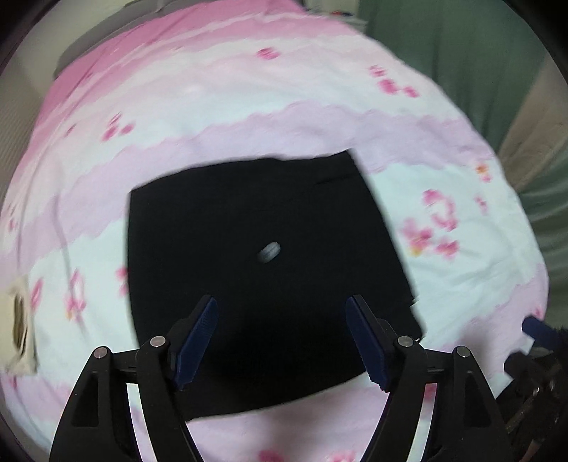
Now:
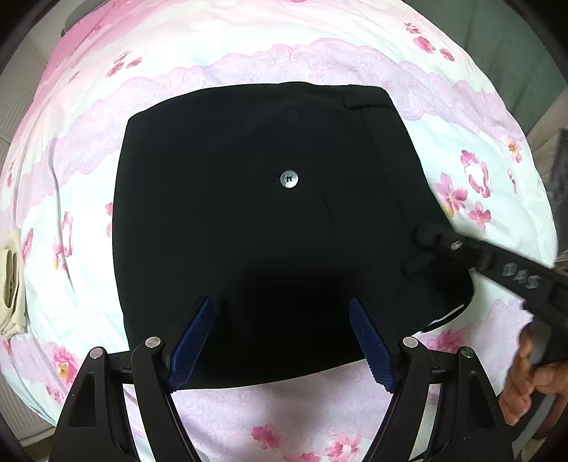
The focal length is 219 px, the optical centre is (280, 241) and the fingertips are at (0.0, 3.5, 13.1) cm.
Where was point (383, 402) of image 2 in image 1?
[373, 421]
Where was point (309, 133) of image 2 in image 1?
[283, 205]
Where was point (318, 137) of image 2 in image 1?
[291, 208]
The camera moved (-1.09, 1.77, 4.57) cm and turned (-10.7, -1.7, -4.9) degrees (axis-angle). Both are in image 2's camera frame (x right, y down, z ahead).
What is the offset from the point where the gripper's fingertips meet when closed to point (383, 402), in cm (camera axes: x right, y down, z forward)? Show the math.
Same point in image 1: (373, 421)
Lens distortion: too large to triangulate
Depth ~ 16.4 cm
Right of the camera ~ 10.9 cm
Down from the camera ~ 17.0 cm
Offset = (right, down, depth) - fingertips = (10.9, 17.0, 16.4) - (0.0, 3.5, 13.1) = (10.9, 13.5, 3.3) cm
Between the fingers? no
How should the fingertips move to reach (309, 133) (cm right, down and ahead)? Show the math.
Same point in image 1: (283, 205)
Lens distortion: too large to triangulate
Depth ~ 18.2 cm
Right of the camera ~ 2.7 cm
Down from the camera ~ -9.9 cm
Offset = (right, down, depth) - fingertips = (2.7, -9.9, 18.2) - (0.0, 3.5, 13.1) = (2.7, -13.4, 5.1) cm
Between the fingers? no
